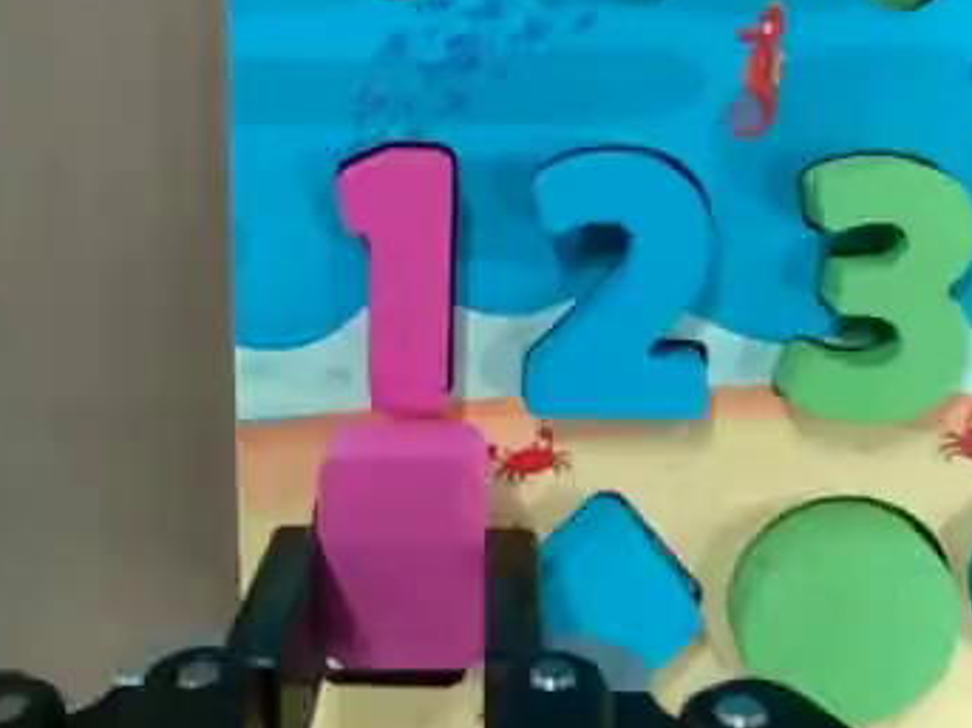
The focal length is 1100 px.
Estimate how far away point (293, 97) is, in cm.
15.7
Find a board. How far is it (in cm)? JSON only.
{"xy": [797, 9], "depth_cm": 15.4}
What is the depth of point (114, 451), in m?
0.172
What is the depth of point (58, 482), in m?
0.173
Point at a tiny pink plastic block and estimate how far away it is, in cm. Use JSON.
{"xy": [400, 482], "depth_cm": 14.6}
